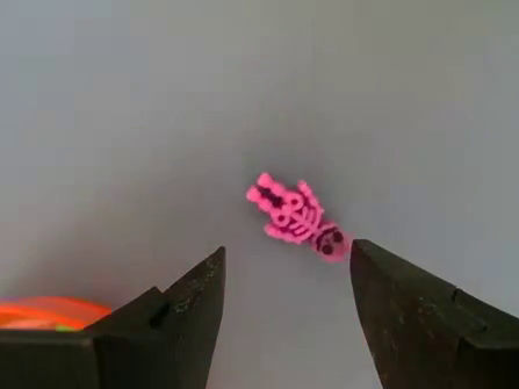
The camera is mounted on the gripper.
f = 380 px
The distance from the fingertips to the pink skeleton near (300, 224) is 12 mm.
